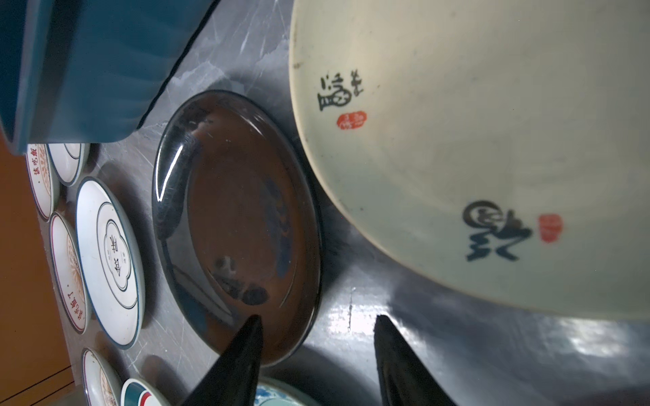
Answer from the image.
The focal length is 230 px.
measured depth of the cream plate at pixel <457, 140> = 8.3 centimetres
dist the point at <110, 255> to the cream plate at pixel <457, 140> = 37.5 centimetres
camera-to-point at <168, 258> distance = 17.3 centimetres
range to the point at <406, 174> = 9.4 centimetres
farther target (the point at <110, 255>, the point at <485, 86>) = the point at <110, 255>
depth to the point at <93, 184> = 24.9 centimetres
